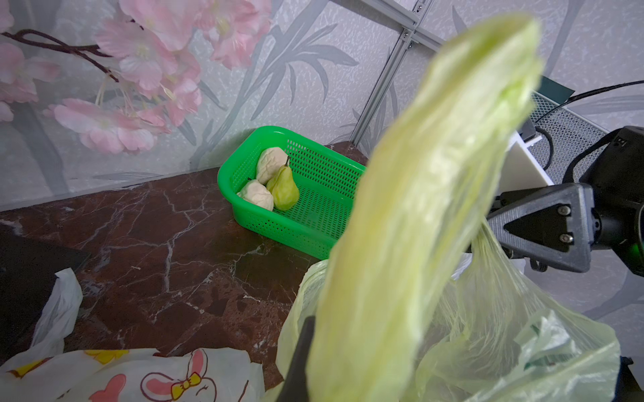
How far from the camera would you say the surface at (183,330) is (meters)? Format: JSON
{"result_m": 0.299}
how far away is the surface at (447,35) from the camera in this shot
Give it in meters. Format: JSON
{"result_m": 0.643}
Check: the surface at (245,121) nearer than 0.2m to camera? Format: JSON
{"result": false}
Compute the depth of the surface at (570,106) in camera coordinates. Give it in meters. Format: JSON
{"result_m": 0.521}
